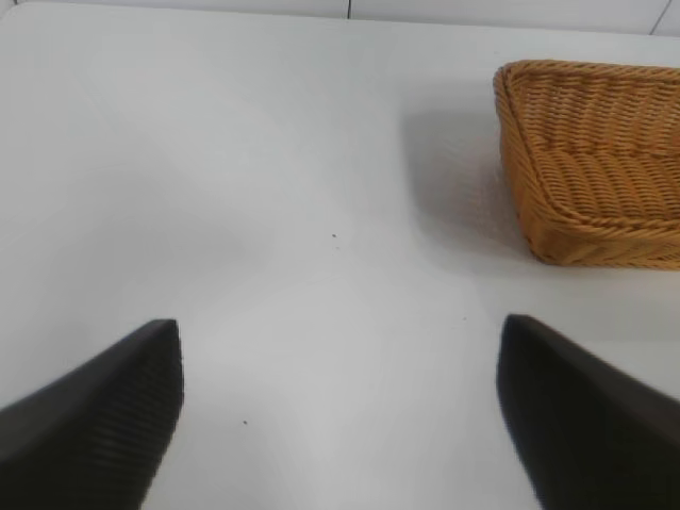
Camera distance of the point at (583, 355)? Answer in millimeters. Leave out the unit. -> 100
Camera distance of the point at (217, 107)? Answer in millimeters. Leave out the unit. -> 552
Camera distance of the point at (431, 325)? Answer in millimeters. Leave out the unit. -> 416
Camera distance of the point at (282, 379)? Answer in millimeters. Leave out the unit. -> 382
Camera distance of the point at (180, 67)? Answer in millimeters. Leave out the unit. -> 585
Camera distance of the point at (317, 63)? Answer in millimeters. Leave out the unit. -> 607
